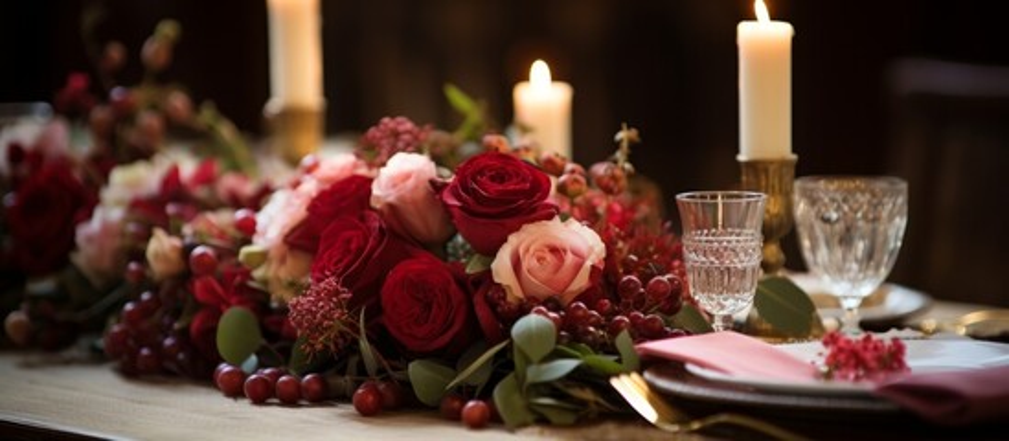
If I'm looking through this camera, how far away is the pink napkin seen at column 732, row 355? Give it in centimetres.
169.5
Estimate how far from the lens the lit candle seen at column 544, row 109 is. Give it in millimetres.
2160
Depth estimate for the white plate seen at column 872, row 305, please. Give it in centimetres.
210.3
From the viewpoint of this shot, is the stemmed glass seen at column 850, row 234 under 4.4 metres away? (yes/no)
yes
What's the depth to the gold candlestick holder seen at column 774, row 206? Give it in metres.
1.951
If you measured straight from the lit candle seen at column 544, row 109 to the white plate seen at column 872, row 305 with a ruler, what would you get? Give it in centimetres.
36.8
